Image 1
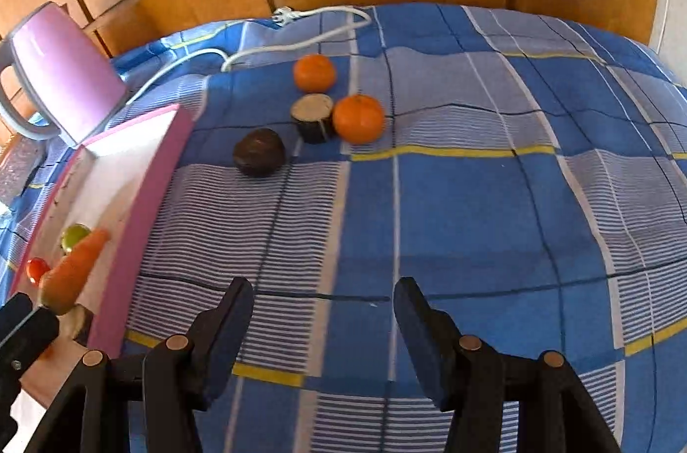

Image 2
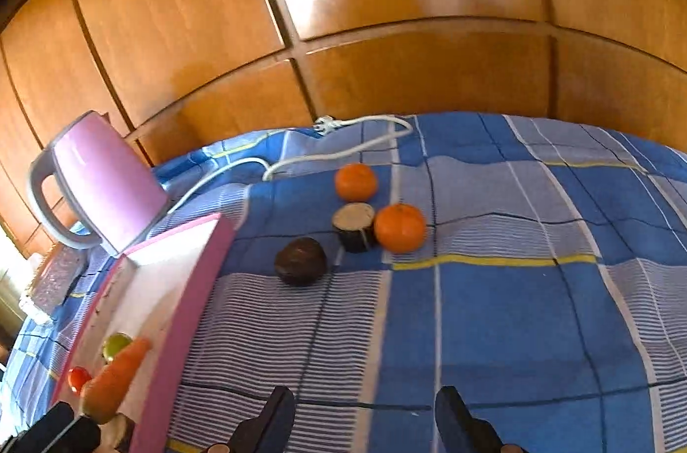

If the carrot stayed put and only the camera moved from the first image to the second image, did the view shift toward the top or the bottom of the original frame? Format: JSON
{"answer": "the top"}
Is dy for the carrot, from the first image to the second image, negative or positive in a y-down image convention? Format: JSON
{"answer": "positive"}
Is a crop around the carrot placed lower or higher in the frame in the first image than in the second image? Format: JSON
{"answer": "higher"}
